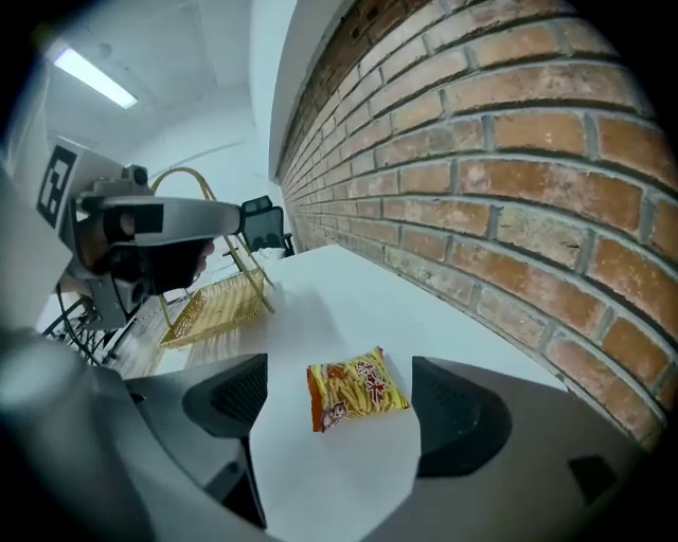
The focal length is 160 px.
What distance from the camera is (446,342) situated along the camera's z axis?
0.660 ft

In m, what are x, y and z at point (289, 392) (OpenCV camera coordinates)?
(-0.060, 0.141, 0.180)

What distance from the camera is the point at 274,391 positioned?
0.182 meters

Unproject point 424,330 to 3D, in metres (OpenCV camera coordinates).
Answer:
(0.138, 0.076, 0.230)

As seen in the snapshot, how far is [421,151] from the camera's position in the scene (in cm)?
20.6

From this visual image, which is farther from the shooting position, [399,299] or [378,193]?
[378,193]

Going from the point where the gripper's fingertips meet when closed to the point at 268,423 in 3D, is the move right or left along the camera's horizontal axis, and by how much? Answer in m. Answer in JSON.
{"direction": "left", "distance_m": 0.073}

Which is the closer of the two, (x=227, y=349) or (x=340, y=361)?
(x=340, y=361)

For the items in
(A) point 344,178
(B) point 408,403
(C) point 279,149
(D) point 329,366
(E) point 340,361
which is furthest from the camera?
(C) point 279,149

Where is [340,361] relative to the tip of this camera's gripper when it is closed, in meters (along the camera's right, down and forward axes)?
(0.013, 0.058, 0.106)

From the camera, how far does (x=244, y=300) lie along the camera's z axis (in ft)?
1.184

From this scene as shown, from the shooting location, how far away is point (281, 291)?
41.2cm

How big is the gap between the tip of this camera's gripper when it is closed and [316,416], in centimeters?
7.9

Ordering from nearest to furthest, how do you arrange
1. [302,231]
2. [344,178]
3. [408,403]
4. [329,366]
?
[408,403], [329,366], [344,178], [302,231]

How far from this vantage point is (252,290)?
15.40 inches

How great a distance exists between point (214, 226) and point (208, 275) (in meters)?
2.924

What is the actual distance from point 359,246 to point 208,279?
109.63 inches

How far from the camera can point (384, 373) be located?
157 millimetres

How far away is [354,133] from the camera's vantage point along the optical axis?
32.7 centimetres

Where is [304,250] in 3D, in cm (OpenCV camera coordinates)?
(-34.6, -34.9, 169.0)

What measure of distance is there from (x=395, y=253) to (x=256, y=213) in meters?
1.653

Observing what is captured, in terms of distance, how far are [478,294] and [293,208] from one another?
166.2 centimetres

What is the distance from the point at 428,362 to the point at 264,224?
1.809 metres

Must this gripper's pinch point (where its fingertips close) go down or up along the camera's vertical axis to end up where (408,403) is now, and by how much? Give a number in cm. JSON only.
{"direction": "down", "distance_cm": 7.4}

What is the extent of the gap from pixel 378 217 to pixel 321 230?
540 mm

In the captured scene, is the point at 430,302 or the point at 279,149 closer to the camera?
the point at 430,302

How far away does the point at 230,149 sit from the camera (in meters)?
1.674
